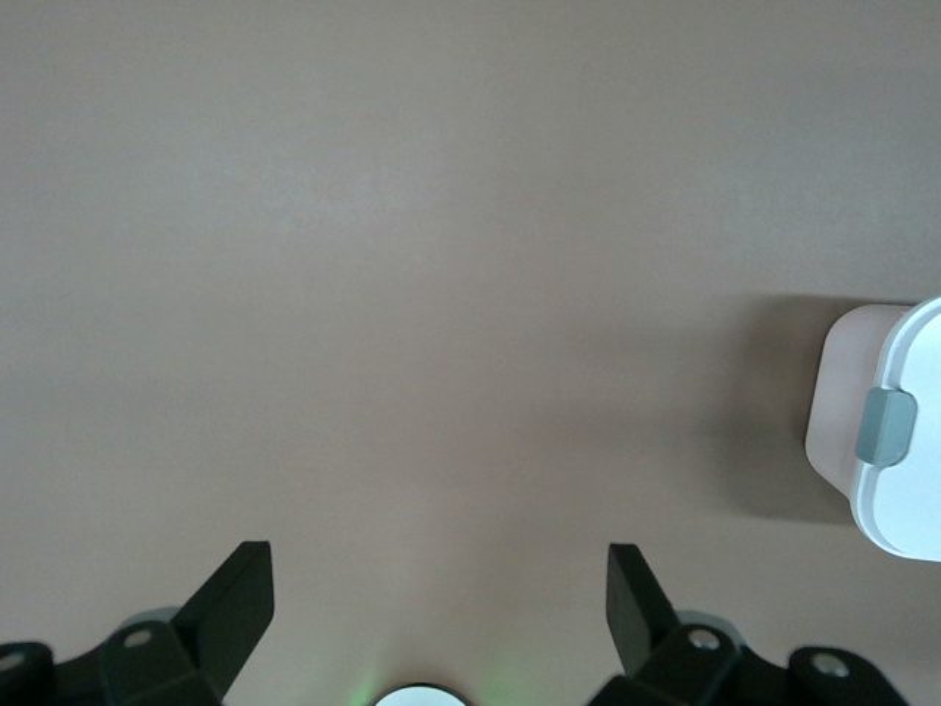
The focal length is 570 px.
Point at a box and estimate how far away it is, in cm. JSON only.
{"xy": [897, 443], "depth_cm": 47.4}
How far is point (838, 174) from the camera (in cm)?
59.0
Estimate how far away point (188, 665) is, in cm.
9.6
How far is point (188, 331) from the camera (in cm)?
64.2
